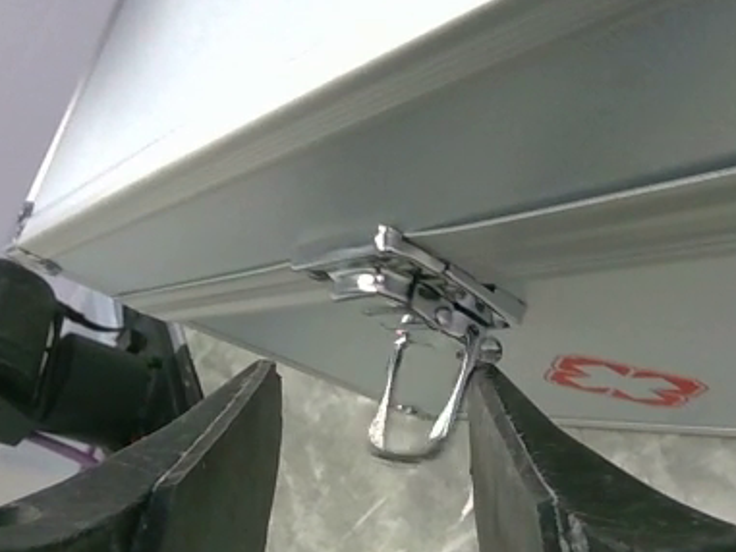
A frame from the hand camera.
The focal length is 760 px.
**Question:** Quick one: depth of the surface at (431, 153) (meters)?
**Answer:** 0.102m

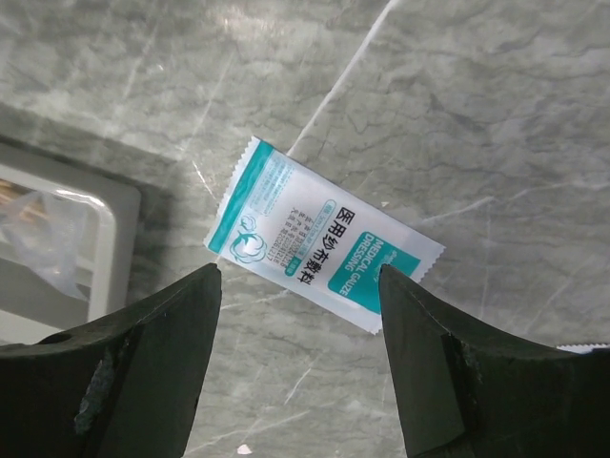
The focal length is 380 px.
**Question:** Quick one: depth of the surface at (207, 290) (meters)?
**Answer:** 0.129m

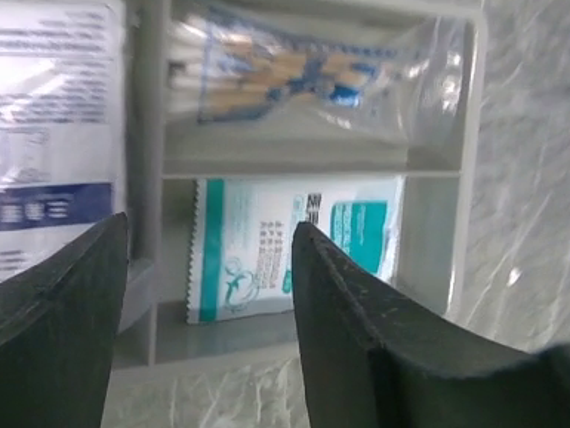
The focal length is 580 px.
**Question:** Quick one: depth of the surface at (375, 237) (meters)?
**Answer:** 0.278m

